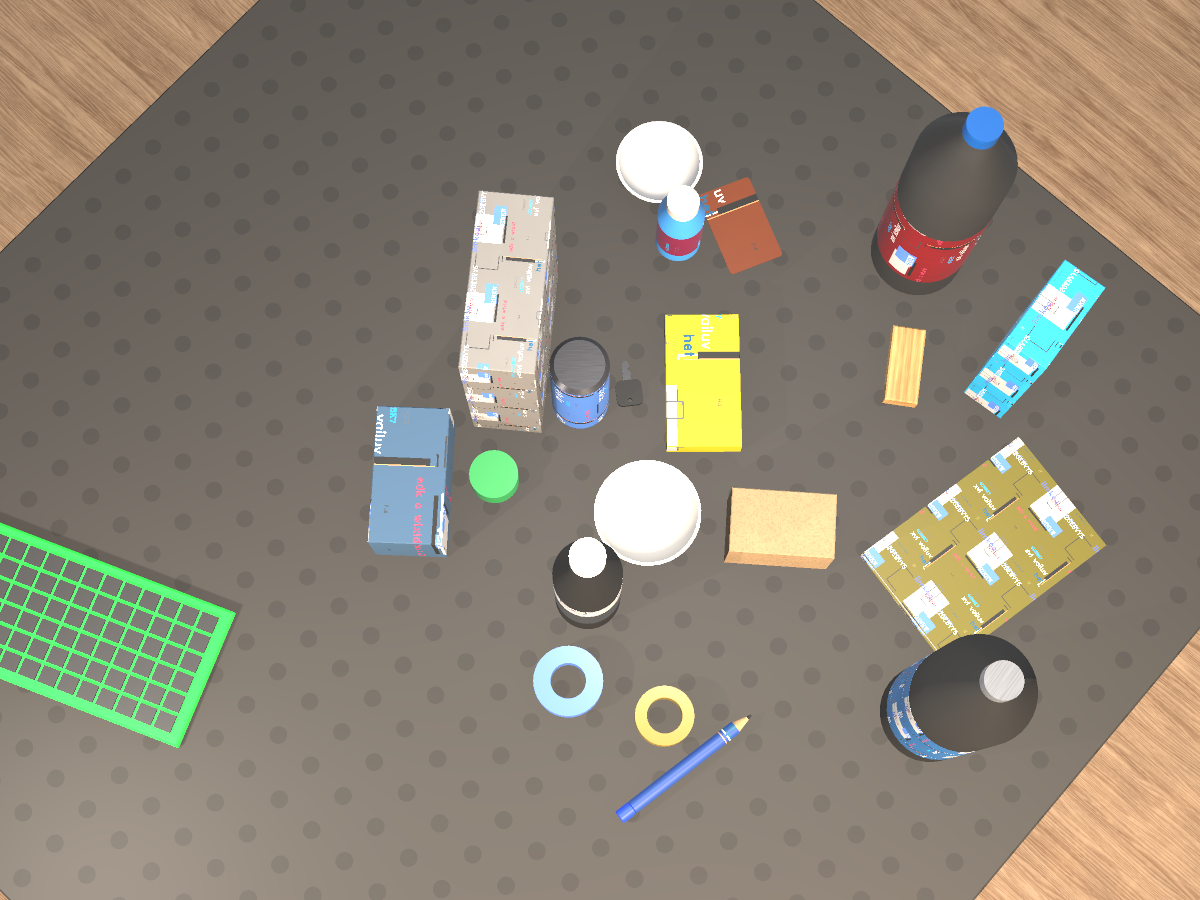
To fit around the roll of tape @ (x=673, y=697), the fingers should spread 0.05 m.
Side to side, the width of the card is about 0.05 m.
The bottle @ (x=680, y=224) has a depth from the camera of 1.66 m.
